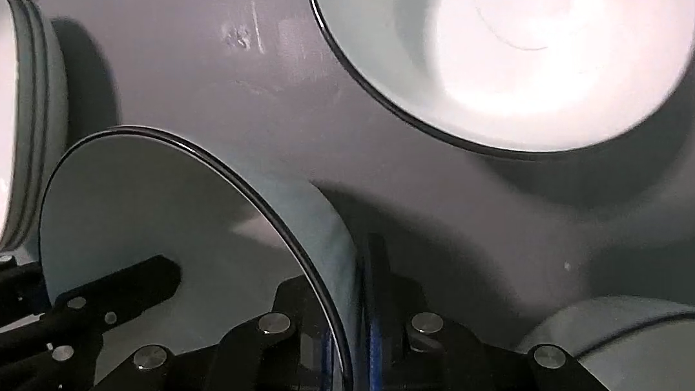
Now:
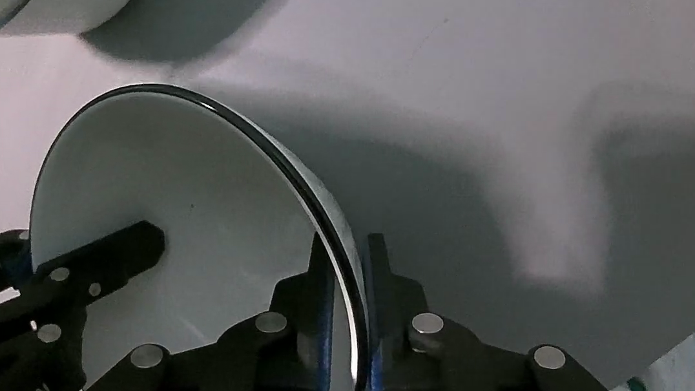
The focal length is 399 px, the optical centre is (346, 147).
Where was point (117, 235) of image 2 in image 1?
moved
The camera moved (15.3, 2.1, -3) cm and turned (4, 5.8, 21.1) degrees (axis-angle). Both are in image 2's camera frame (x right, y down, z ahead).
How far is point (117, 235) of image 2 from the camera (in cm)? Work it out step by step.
Match in image 1: it moved, so can't triangulate
Depth ≈ 12.5 cm
